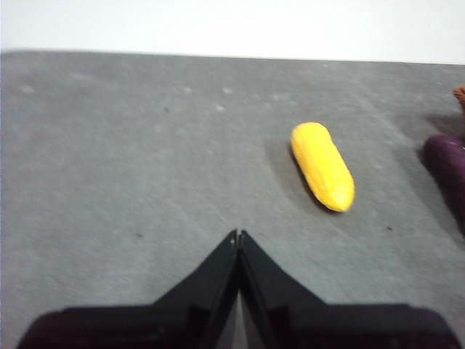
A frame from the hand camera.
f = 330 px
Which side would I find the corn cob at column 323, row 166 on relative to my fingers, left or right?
right
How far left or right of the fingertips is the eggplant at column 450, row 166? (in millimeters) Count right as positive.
220
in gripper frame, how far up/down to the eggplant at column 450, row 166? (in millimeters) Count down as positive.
40
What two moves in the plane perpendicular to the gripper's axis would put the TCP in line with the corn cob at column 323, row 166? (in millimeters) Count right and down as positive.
(82, 31)
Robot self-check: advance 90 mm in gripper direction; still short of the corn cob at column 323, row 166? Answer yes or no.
Yes
